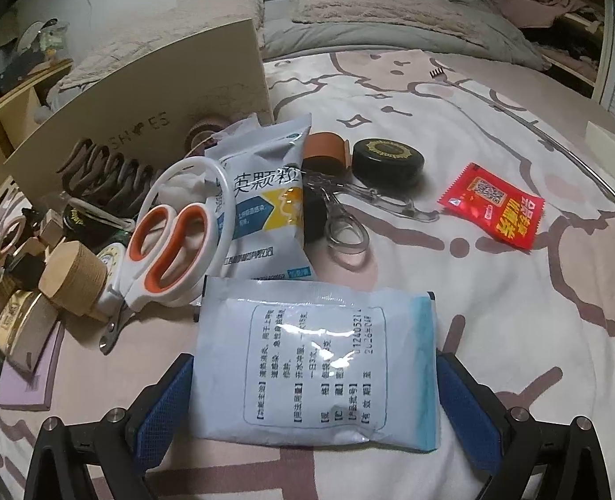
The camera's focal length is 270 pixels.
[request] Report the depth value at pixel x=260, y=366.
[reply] 87 mm
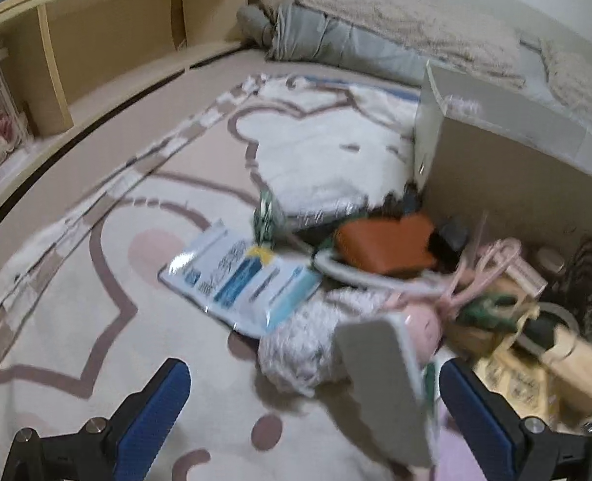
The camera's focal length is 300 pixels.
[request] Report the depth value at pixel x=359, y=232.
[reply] 182 mm
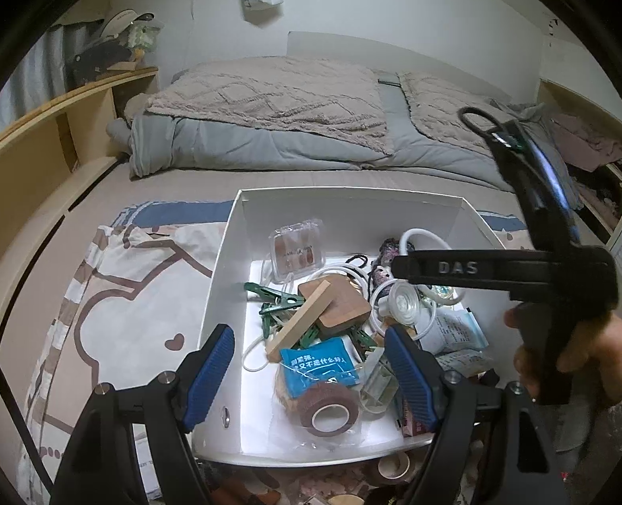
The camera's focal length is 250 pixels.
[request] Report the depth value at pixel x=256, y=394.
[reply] 206 mm
